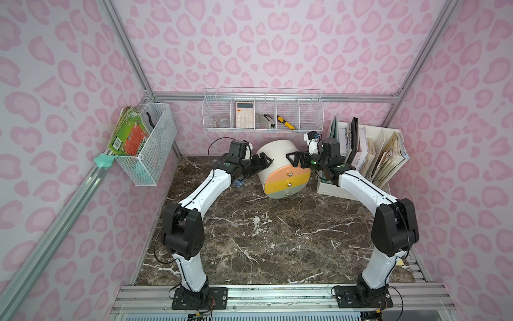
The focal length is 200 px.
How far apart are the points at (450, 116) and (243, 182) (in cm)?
91.3
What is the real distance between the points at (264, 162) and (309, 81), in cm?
46.3
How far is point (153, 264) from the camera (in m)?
0.84
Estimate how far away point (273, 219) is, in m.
0.96
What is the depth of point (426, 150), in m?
0.86
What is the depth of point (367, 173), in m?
1.04
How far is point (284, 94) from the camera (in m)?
0.97
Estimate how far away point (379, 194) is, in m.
0.54
